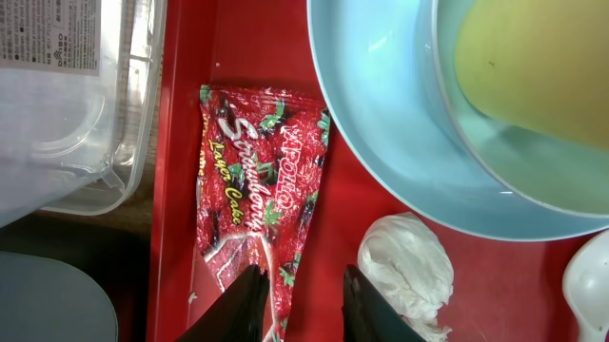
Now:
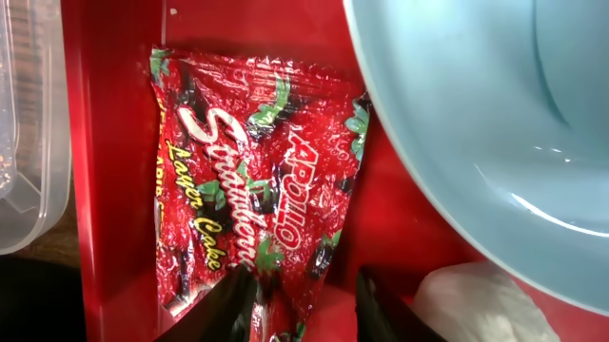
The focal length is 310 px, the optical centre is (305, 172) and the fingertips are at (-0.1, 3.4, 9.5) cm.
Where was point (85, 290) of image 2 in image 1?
[153, 237]
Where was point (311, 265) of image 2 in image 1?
[300, 215]
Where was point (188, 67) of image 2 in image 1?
[224, 95]
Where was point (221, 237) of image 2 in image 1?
[241, 202]
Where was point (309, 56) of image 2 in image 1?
[295, 87]
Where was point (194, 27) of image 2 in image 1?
[228, 72]
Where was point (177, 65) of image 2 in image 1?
[218, 93]
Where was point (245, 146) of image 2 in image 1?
[256, 142]
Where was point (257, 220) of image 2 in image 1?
[264, 191]
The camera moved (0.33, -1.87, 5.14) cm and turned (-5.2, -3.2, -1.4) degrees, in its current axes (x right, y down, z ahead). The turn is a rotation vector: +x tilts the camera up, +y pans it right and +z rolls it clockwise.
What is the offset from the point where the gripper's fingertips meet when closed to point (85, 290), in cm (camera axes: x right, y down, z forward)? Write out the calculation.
Match in image 1: (153, 237)
Lens distortion: small
With the camera's turn undone = (153, 237) rotated by (5.2, 3.2, 1.4) degrees = (175, 203)
Parallax in x = 175 - 85 = 90 px
Pixels from centre = 175 - 305 = -130 px
Depth = (focal length * move right - pixels from centre * move ahead) / parallax = (310 * 0.33 - (-130) * 5.14) / 90 = (102.3 - (-668.2)) / 90 = 770.5 / 90 = 8.6 cm
Right of the camera = (x - centre x) * depth / focal length = (85 - 305) * 8.6 / 310 = -6.1 cm
Down from the camera = (y - centre y) * depth / focal length = (290 - 172) * 8.6 / 310 = 3.3 cm
From the fingertips = (right, down, depth) - fingertips = (-6.1, 3.3, 8.6) - (-0.1, 3.4, 9.5) = (-6.0, -0.1, -0.9) cm
Would the fingertips close on that exact spot? no
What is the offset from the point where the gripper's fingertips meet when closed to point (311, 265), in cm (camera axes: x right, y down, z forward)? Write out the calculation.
Match in image 1: (300, 215)
Lens distortion: small
With the camera's turn undone = (300, 215) rotated by (5.2, 3.2, 1.4) degrees = (317, 187)
Parallax in y = 187 - 265 = -78 px
Pixels from centre = 187 - 172 = 15 px
Depth = (focal length * move down - pixels from centre * move ahead) / parallax = (310 * (-1.87) - 15 * 5.14) / (-78) = (-579.7 - 77.1) / (-78) = -656.8 / (-78) = 8.4 cm
Right of the camera = (x - centre x) * depth / focal length = (311 - 305) * 8.4 / 310 = 0.2 cm
Down from the camera = (y - centre y) * depth / focal length = (265 - 172) * 8.4 / 310 = 2.5 cm
From the fingertips = (right, down, depth) - fingertips = (0.2, 2.5, 8.4) - (-0.1, 3.4, 9.5) = (0.3, -0.9, -1.1) cm
Would the fingertips close on that exact spot? maybe
